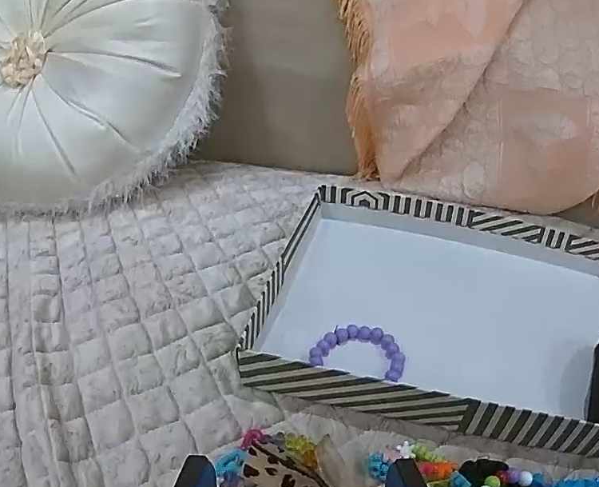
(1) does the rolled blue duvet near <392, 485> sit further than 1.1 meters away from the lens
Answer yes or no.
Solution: Not in the image.
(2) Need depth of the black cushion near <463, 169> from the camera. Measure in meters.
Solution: Not in frame.
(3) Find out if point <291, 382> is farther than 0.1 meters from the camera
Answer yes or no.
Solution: Yes.
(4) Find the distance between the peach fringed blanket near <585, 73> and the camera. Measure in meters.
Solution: About 0.451 meters.
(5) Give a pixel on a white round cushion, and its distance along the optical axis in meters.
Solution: <73, 73>, 0.478 meters
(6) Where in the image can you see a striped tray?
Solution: <353, 386>
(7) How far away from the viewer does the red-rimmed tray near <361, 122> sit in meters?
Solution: Not visible.
